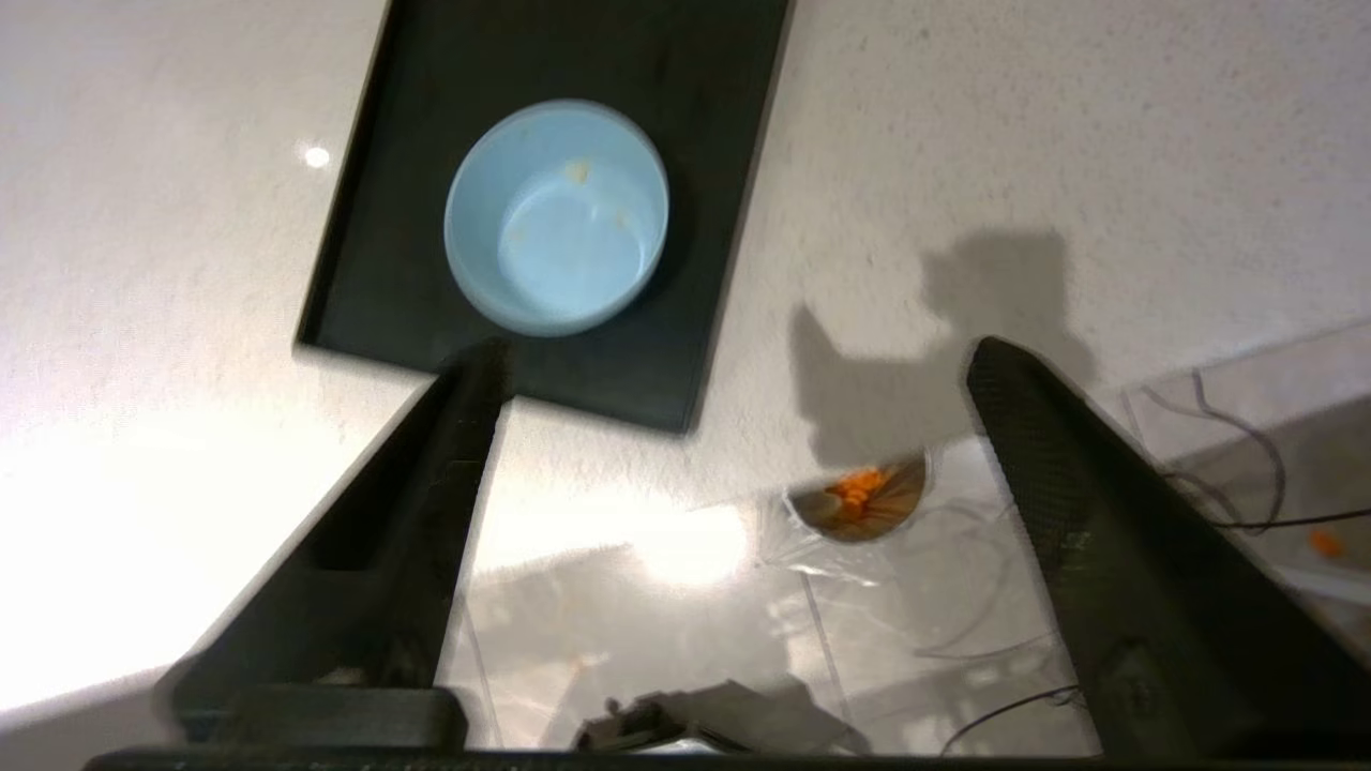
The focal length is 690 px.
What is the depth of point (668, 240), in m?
0.417
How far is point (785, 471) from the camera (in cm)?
39.4
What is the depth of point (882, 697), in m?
1.159
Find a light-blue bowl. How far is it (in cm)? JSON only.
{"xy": [554, 217], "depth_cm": 42.6}
